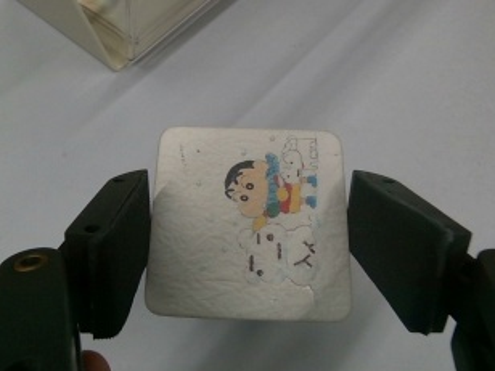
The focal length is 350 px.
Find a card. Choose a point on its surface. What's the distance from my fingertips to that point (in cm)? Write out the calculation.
Where the fingertips would meet: pixel (254, 216), depth ≈ 11.4 cm
Card: pixel (249, 219), depth ≈ 9.0 cm
Ahead = object depth − fingertip depth = 9.0 − 11.4 = -2.4 cm
Right of the fingertips ≈ -0.3 cm
Down from the fingertips ≈ -0.1 cm
Straight-line distance = √(ahead² + right² + down²) = √((-2.4)² + (-0.3)² + (-0.1)²) = 2.4 cm
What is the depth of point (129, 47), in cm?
20.9
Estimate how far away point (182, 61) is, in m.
0.203
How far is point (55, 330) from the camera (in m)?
0.051
